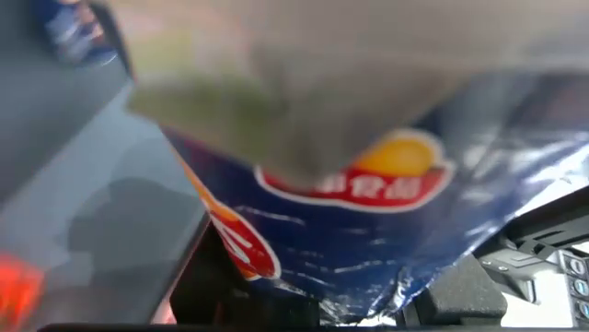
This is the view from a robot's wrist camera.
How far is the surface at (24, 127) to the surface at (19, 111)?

Measured in 3D, the distance from the surface at (24, 127) to the surface at (19, 111) is 1.7 centimeters.

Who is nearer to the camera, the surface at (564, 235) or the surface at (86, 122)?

Between the surface at (564, 235) and the surface at (86, 122), the one that comes first in depth is the surface at (86, 122).

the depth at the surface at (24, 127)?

The distance between the lens and the surface at (24, 127) is 23.2 centimeters.

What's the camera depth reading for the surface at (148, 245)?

The photo places the surface at (148, 245) at a depth of 21.4 centimeters.

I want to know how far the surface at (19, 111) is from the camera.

From the lens, the surface at (19, 111) is about 23.7 centimeters away.

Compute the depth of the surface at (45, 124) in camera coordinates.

Seen from the camera, the surface at (45, 124) lies at a depth of 23.8 centimeters.

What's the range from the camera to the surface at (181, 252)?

Seen from the camera, the surface at (181, 252) lies at a depth of 21.9 centimeters.

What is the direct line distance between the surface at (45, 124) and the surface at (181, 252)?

The direct distance between the surface at (45, 124) and the surface at (181, 252) works out to 15.3 centimeters.

